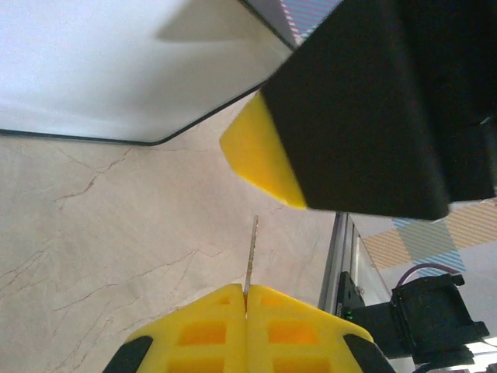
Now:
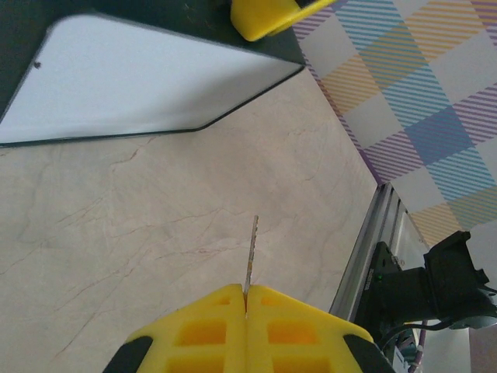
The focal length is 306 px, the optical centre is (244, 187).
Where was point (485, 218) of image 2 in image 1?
[429, 244]
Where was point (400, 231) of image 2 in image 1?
[357, 258]
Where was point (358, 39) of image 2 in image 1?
hidden
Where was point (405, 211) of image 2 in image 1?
[359, 236]
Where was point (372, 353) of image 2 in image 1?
on the gripper
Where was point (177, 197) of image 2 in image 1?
[145, 241]
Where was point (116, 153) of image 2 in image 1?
[65, 183]
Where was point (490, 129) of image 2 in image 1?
hidden
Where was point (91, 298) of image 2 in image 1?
out of view
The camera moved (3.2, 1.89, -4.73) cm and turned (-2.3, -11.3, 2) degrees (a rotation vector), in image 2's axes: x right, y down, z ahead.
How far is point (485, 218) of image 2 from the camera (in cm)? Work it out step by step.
In image 1: (429, 244)
Lens distortion: small
Corrected for the turn = (429, 244) rotated by (2.3, 11.3, -2) degrees = (524, 231)
Disparity in x = 524 − 485 = 39 px
Pixels from centre = 524 − 244 = 280 px
Depth = (focal length × move right − pixels from centre × move ahead) ÷ disparity = (306 × 3.2 − 280 × (-4.73)) ÷ 39 = (979.2 − (-1324.4)) ÷ 39 = 2303.6 ÷ 39 = 59.1 cm
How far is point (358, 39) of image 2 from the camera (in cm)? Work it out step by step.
In image 1: hidden, so can't triangulate
Depth by eye ≈ 58.4 cm
